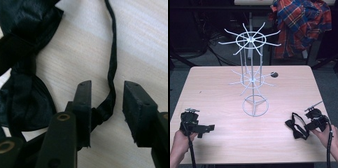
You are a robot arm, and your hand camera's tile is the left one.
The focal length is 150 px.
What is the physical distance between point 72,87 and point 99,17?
60mm

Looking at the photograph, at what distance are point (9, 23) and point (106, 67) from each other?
0.258 ft

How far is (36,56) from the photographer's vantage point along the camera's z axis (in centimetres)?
12.4

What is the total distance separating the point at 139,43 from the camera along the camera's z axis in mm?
120

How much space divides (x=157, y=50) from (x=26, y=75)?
0.105 m

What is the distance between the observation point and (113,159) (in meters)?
0.125

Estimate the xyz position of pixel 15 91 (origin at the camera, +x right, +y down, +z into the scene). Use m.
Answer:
(-0.051, 0.006, 0.117)

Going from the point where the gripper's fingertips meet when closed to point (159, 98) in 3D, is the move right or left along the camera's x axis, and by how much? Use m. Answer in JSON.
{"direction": "right", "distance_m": 0.045}

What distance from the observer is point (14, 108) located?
0.382 feet

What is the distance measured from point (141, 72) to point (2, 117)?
114 mm

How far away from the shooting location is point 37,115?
0.101 meters

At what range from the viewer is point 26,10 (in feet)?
0.327

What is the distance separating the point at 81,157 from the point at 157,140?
0.078 metres

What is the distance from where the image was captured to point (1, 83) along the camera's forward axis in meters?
0.127

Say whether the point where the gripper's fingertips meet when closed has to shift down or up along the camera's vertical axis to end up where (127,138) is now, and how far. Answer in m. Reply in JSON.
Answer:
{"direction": "down", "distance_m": 0.036}

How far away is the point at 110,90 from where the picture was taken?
0.121m

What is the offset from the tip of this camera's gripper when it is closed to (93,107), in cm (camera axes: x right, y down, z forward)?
(-0.9, 1.0, 0.9)

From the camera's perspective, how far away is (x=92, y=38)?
122 mm

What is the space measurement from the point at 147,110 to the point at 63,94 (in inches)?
2.86

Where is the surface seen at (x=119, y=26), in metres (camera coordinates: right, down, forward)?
(0.029, -0.046, 0.120)

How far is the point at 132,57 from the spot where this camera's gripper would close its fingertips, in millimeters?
39

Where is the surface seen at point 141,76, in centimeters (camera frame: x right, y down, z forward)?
(4.7, -0.6, 12.1)
